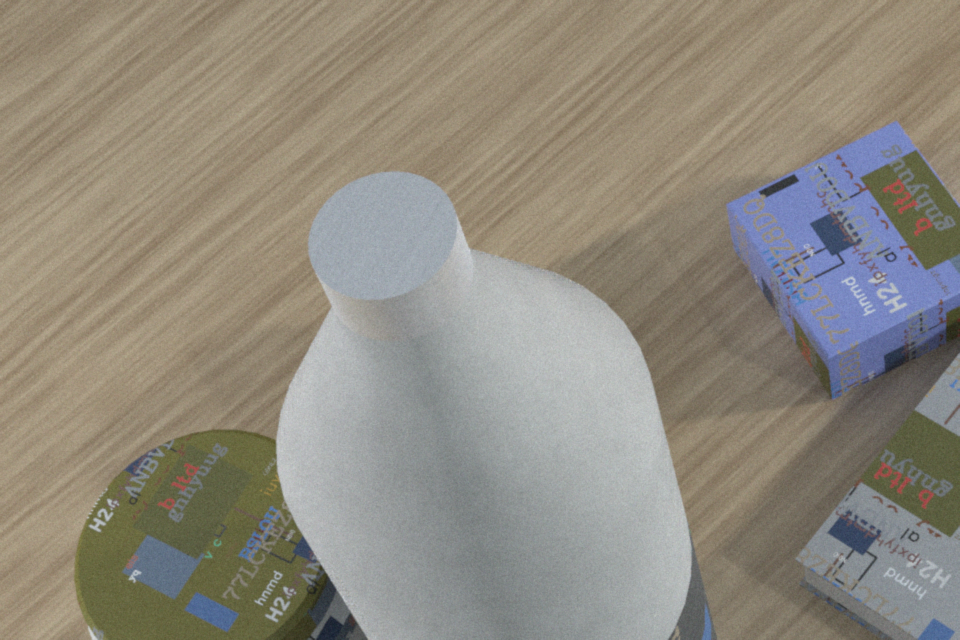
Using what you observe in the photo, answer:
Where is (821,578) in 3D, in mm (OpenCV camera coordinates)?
(111, 84, 666)

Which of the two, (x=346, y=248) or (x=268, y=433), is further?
(x=268, y=433)

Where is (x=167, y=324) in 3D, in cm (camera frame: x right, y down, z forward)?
(-12.0, 0.2, 78.5)

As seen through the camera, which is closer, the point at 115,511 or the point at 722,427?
the point at 115,511

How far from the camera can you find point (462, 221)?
0.783 meters

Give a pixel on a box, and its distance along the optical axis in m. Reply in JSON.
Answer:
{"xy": [856, 257], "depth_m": 0.705}

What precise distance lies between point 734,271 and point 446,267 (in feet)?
1.198

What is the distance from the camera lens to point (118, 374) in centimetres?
77.7

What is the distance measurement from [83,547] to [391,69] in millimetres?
300

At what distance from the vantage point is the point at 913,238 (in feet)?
2.311

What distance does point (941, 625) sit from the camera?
25.25 inches

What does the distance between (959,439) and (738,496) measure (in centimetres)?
7.7

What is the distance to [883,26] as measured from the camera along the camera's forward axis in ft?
2.597

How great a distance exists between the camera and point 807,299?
2.297 feet

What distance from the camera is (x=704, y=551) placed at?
2.272 feet

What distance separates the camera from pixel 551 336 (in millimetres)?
434

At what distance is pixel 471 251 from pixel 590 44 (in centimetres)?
39.8

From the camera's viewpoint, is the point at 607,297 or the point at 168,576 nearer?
the point at 168,576
